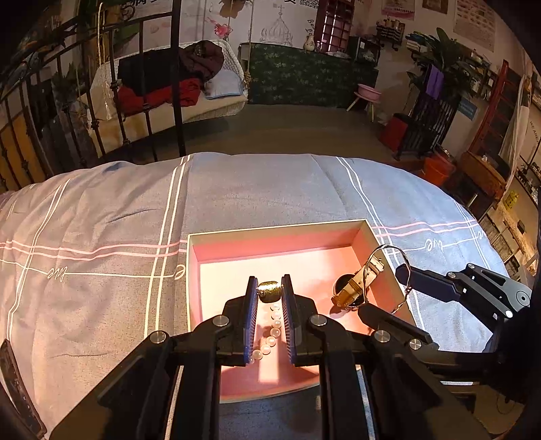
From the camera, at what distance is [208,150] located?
131.9cm

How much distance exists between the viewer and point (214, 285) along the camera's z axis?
20.9 cm

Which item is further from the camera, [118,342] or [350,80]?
[350,80]

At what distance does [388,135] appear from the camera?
1685 millimetres

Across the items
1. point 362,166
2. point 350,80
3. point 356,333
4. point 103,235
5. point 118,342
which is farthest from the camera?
point 350,80

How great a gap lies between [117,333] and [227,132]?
1624 millimetres

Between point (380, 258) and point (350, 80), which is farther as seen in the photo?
point (350, 80)

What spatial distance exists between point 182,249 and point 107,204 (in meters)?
0.189

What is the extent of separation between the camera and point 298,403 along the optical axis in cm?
13.7

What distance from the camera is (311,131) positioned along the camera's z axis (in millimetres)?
1691

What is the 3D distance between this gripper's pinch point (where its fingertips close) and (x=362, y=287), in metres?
0.097

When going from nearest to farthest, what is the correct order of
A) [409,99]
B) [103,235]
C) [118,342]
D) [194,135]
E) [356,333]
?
1. [356,333]
2. [118,342]
3. [103,235]
4. [194,135]
5. [409,99]

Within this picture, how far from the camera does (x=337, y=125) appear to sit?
191.0cm

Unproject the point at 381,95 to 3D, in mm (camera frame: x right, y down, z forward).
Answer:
(1619, -1923, 2240)

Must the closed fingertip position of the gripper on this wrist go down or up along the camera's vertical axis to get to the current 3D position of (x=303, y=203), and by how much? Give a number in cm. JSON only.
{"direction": "up", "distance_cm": 7.1}

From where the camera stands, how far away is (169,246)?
0.246 m

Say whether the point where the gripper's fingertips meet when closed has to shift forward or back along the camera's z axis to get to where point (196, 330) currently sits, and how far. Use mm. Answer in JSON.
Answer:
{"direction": "back", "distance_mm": 58}

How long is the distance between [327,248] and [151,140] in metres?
0.834

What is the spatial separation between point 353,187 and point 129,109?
1.302 metres

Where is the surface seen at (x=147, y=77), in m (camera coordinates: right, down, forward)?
(-0.808, -0.989, 0.909)

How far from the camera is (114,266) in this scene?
21.2 centimetres

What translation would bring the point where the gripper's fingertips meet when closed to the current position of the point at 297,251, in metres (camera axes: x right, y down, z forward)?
(0.033, -0.007, 0.117)

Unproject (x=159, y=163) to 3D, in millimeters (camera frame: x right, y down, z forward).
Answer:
(-219, -126, 354)

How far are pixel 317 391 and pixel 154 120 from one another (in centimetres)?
136.6

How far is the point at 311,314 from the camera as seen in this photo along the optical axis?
0.086 m

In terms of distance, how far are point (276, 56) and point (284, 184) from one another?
87.13 inches

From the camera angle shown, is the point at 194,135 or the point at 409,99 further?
the point at 409,99
